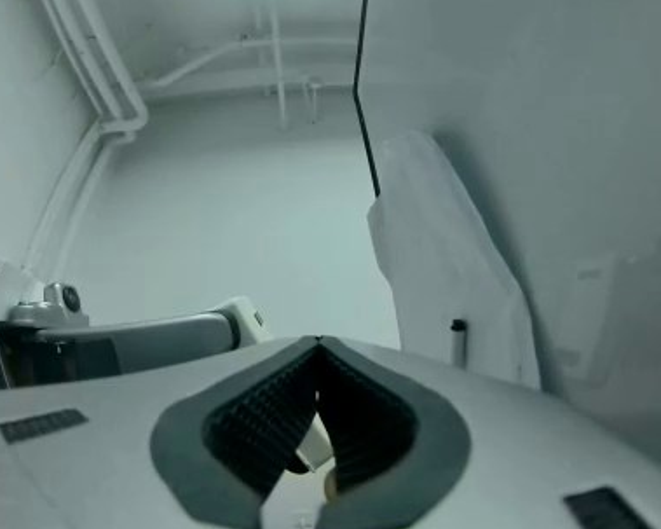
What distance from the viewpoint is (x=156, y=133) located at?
6.144 feet

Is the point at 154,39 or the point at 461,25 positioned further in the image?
the point at 154,39

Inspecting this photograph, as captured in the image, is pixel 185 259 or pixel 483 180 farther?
pixel 185 259

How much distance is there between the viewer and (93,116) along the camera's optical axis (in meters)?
1.374

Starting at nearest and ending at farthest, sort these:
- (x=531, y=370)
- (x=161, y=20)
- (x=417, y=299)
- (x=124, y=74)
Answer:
(x=531, y=370) → (x=417, y=299) → (x=124, y=74) → (x=161, y=20)

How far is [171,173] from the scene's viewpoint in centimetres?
173.0

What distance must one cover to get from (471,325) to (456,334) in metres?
0.016

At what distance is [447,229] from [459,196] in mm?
31

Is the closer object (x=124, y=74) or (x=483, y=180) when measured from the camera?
(x=483, y=180)

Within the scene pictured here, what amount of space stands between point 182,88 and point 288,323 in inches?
86.60

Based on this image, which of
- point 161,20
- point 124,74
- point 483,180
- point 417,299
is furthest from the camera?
point 161,20

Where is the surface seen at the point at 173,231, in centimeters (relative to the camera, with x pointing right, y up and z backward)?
(-102.9, 18.6, -156.4)

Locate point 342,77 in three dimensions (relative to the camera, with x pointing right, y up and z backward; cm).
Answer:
(12.2, 154.8, -185.8)

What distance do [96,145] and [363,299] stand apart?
7.445ft

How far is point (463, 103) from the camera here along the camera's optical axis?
14.0 cm

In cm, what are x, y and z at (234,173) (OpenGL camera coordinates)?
(-70.6, 64.9, -177.5)

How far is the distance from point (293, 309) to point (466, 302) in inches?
52.85

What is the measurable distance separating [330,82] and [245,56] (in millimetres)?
852

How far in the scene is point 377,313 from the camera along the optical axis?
148.2 centimetres

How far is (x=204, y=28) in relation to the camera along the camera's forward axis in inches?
60.50

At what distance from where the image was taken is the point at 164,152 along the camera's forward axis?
180.0 centimetres

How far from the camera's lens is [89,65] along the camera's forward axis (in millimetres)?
1005

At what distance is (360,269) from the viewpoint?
157.3 cm
